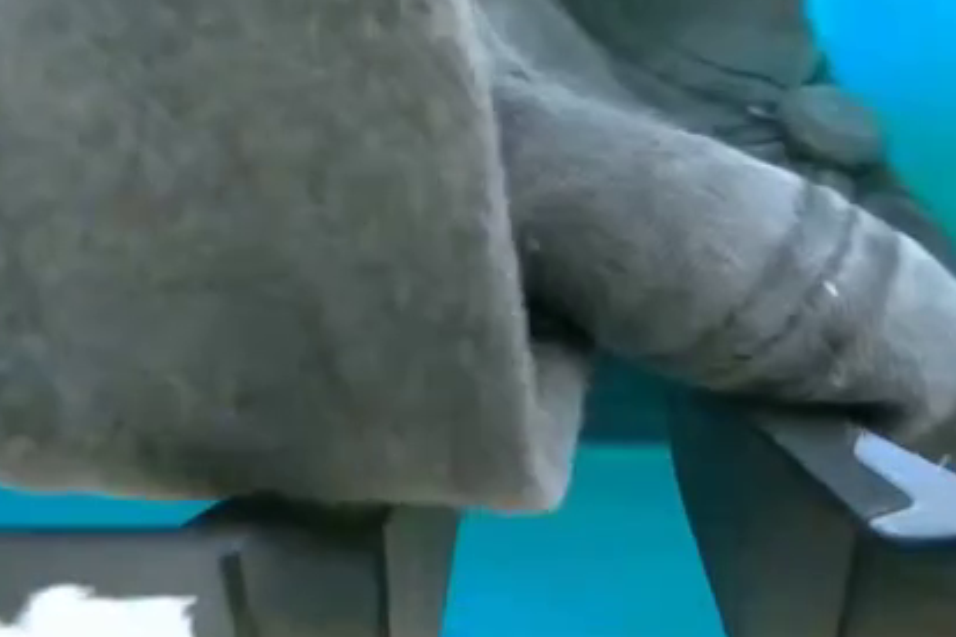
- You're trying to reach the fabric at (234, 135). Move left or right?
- To bring the tool in line with the fabric at (234, 135), nudge it left.
